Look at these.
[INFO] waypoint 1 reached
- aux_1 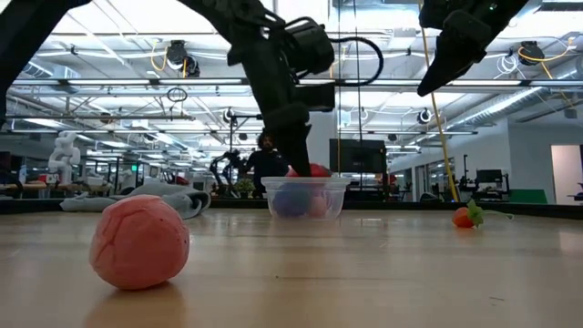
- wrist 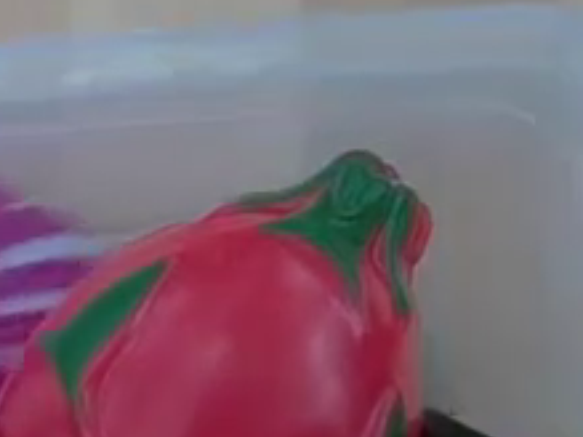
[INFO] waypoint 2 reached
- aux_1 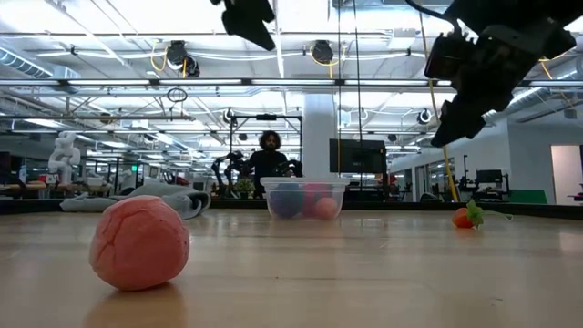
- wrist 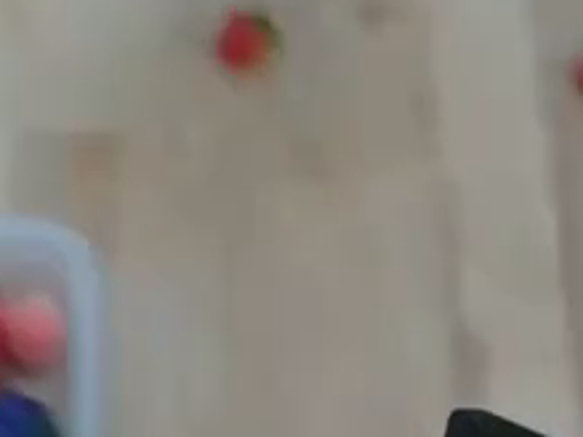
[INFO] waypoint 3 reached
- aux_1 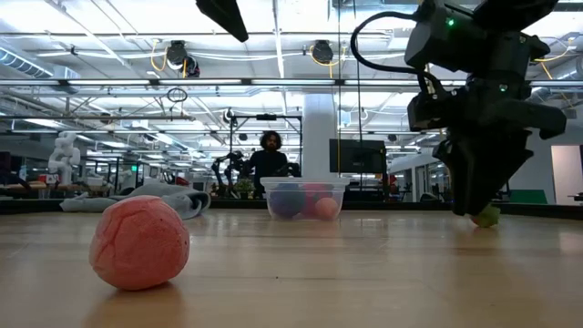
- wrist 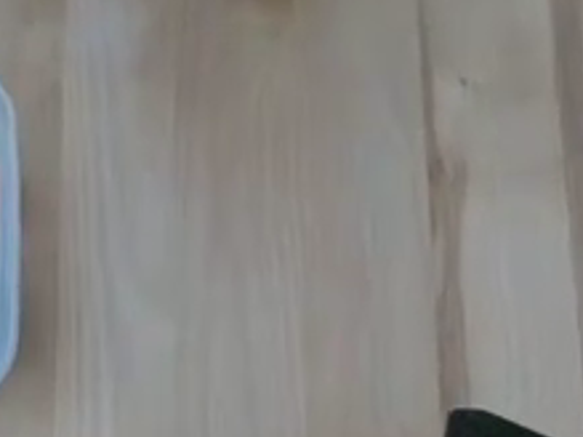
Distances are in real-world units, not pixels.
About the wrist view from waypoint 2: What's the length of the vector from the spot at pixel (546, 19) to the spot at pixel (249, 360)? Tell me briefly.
Roughly 21.6 cm.
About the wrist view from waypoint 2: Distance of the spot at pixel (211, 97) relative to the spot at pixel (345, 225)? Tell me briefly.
Somewhere around 8.3 cm.
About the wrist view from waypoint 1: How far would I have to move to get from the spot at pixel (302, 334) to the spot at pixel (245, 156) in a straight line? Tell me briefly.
roughly 8.4 cm
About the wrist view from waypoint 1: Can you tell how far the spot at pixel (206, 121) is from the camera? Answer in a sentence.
Its depth is about 16.9 cm.
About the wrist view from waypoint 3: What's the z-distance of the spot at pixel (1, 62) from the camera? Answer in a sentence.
That's 35.2 cm.
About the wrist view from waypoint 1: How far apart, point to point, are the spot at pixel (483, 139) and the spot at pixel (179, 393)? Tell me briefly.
Approximately 10.4 cm.
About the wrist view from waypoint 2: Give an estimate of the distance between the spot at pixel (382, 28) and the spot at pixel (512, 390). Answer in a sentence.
That's roughly 17.3 cm.
